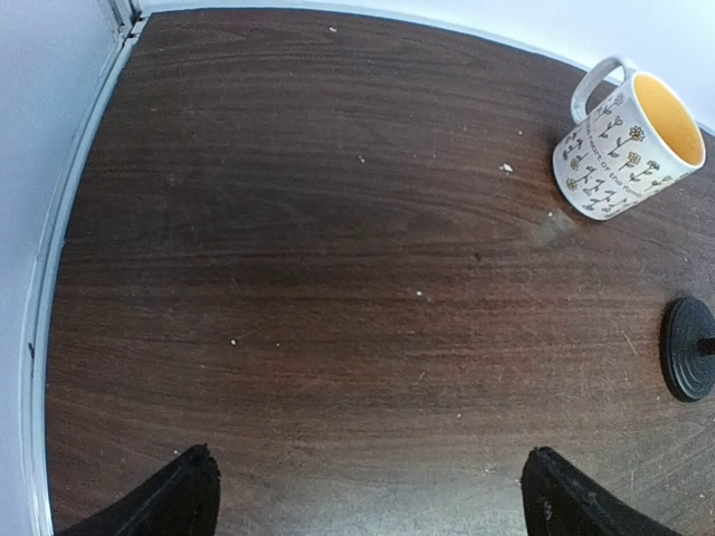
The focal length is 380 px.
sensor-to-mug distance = 20 cm
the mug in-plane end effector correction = 19 cm right and 9 cm up
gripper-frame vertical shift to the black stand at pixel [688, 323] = 7 cm down
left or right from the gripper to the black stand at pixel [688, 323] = Right
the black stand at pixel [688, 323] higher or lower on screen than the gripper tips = Higher
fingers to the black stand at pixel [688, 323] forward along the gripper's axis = 18 cm
